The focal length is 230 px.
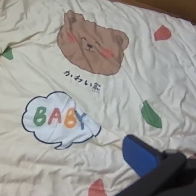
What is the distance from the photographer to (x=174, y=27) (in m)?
0.74

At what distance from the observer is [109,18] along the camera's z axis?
0.70 metres

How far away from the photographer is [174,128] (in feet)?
1.88

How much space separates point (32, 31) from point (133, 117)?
365 mm

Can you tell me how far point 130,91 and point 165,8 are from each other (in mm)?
394

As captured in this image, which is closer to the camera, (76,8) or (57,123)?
(57,123)

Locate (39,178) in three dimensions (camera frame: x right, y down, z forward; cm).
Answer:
(-11.8, 17.1, 45.8)

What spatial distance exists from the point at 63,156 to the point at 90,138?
7.3cm

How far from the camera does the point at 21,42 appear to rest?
1.956ft

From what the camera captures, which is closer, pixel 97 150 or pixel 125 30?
pixel 97 150

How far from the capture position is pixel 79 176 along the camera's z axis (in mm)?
478

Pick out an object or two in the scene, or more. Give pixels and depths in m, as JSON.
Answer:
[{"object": "cream bear-print sheet", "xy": [82, 20], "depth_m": 0.677}]

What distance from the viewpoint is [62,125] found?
521 mm

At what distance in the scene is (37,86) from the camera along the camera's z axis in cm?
55.3

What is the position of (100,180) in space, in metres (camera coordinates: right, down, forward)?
(0.011, 0.181, 0.486)

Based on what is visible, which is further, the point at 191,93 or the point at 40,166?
the point at 191,93

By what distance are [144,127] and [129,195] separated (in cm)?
50.5

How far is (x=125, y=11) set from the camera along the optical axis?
73.3 cm
